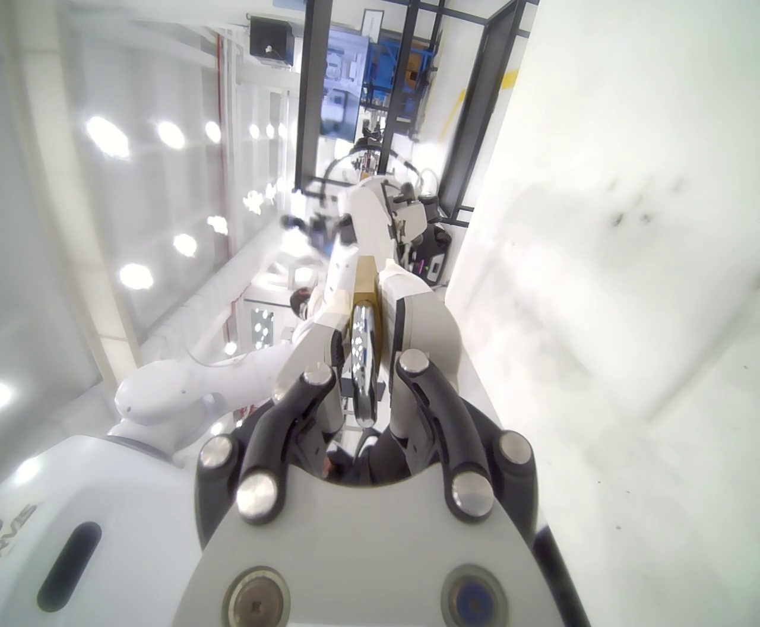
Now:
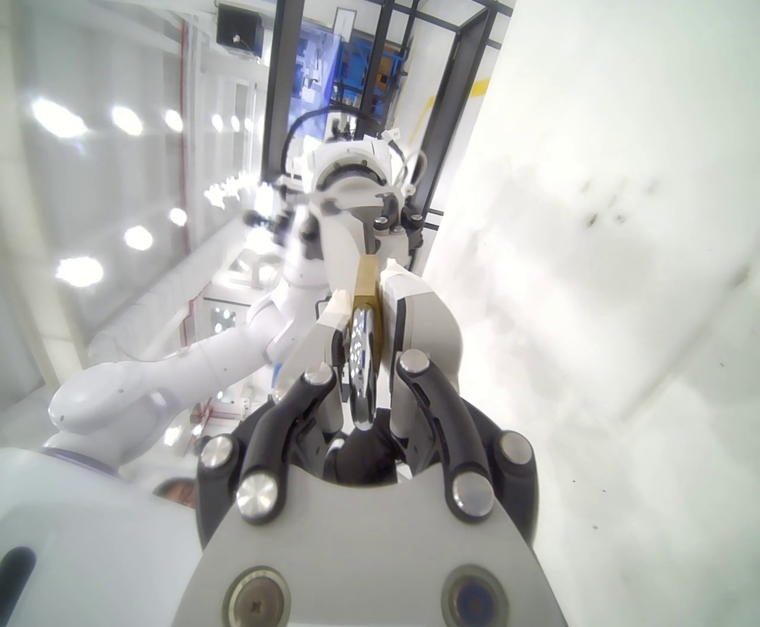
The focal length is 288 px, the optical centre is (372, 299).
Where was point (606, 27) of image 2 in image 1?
[629, 22]
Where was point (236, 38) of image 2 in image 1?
[268, 48]
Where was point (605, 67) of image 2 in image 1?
[630, 63]
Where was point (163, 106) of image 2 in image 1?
[203, 118]
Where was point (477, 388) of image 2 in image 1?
[509, 385]
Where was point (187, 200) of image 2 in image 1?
[227, 208]
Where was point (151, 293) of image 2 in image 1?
[197, 295]
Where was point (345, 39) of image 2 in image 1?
[374, 40]
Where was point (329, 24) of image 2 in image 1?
[357, 26]
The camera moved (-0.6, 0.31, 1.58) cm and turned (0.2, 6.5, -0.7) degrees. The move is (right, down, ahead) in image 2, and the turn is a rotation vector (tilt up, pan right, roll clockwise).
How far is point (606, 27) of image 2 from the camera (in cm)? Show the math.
In image 1: (629, 22)
Lens distortion: too large to triangulate
Depth ≈ 22.3 cm
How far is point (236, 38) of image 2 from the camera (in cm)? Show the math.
In image 1: (268, 48)
Lens distortion: too large to triangulate
Depth ≈ 360.8 cm
